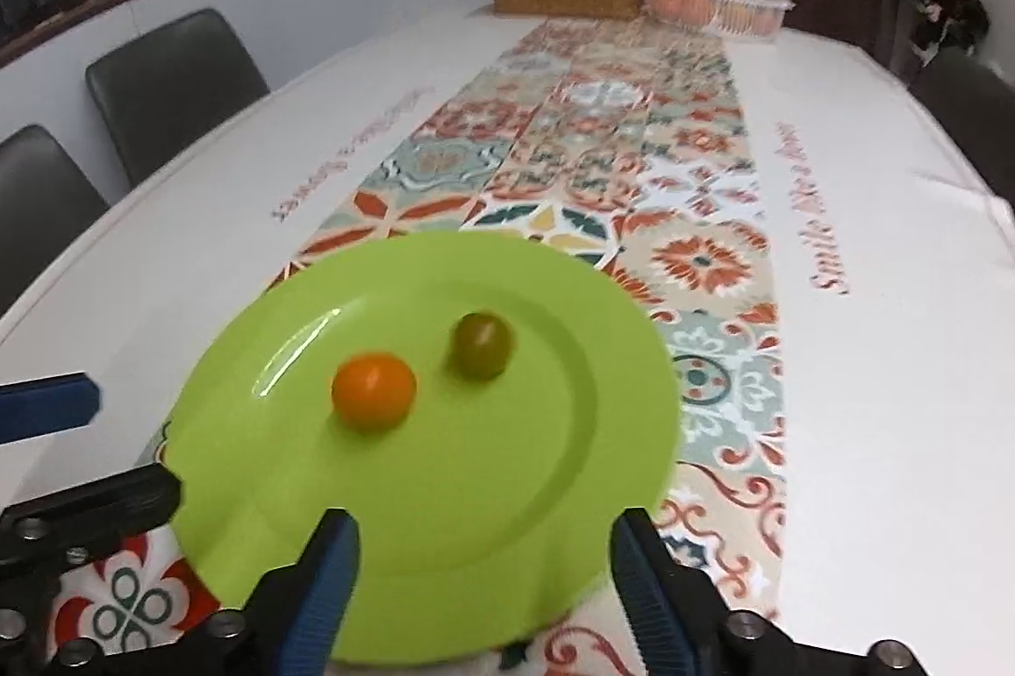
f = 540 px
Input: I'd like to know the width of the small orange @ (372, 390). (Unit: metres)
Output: approximately 0.035 m
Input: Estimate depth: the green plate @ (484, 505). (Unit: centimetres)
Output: approximately 19.6 cm
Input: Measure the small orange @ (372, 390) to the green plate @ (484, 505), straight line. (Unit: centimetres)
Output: approximately 6.3 cm
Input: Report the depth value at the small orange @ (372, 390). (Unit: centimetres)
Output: approximately 21.1 cm
